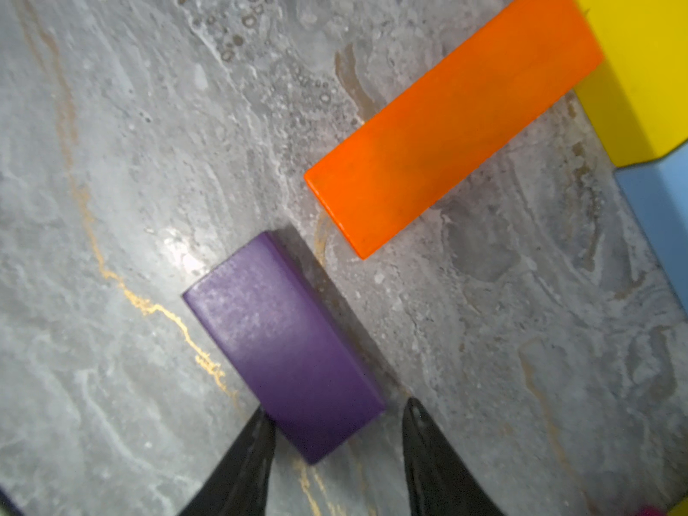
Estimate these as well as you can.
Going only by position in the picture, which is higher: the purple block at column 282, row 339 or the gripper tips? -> The purple block at column 282, row 339 is higher in the picture.
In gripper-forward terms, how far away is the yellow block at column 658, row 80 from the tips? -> The fingertips would come level with the yellow block at column 658, row 80 after a forward move of 35 millimetres.
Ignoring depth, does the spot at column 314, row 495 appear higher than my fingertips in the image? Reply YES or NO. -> NO.
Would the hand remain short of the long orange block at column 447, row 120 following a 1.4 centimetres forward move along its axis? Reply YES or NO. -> YES
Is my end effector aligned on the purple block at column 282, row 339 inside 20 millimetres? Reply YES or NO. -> NO
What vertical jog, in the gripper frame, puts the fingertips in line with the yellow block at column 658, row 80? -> The gripper's vertical error to the yellow block at column 658, row 80, expressed in its own frame, is 92 millimetres up.
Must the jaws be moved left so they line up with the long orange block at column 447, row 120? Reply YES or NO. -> NO
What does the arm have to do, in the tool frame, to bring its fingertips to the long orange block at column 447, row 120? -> In the gripper's own frame, the offset from the fingertips to the long orange block at column 447, row 120 is 29 millimetres to the right, 83 millimetres up and 27 millimetres forward.
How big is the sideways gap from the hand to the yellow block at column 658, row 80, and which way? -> The off-center distance of the yellow block at column 658, row 80 from the gripper centerline is 92 millimetres to the right.
